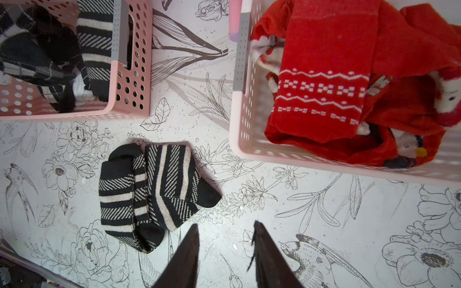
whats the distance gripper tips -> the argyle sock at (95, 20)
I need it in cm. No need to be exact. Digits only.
33
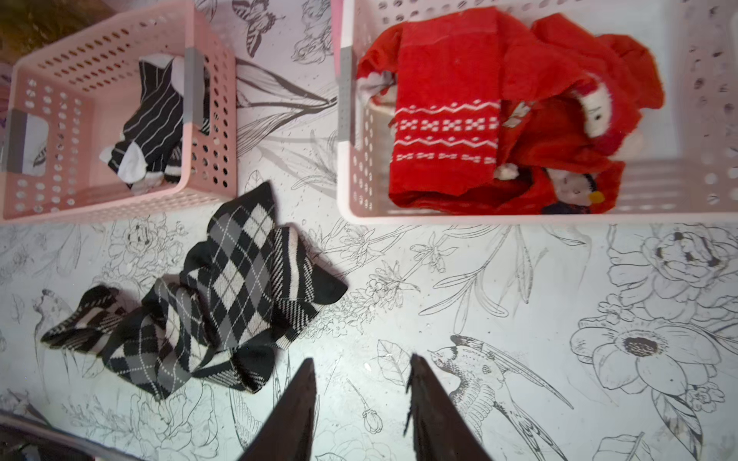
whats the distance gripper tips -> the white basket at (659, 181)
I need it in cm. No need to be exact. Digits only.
30
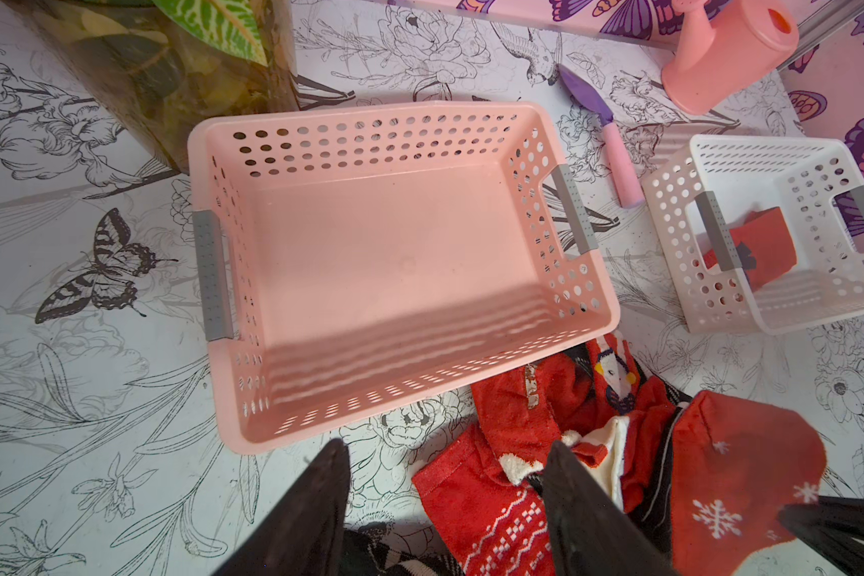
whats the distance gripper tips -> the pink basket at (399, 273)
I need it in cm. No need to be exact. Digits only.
24
